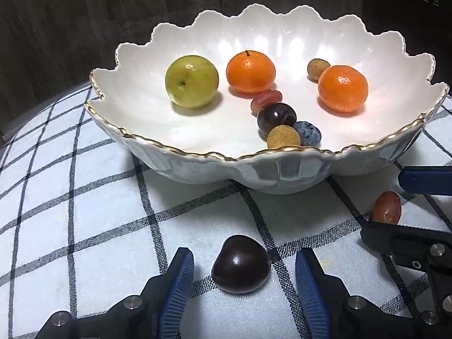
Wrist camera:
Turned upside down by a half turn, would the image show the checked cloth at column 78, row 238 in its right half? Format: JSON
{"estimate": "yes"}
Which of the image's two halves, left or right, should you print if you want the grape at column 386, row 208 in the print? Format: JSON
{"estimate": "right"}
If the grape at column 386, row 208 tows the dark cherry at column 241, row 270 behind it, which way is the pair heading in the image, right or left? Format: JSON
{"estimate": "right"}
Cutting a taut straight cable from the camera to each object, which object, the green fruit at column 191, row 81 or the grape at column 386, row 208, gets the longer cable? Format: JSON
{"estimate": "the green fruit"}
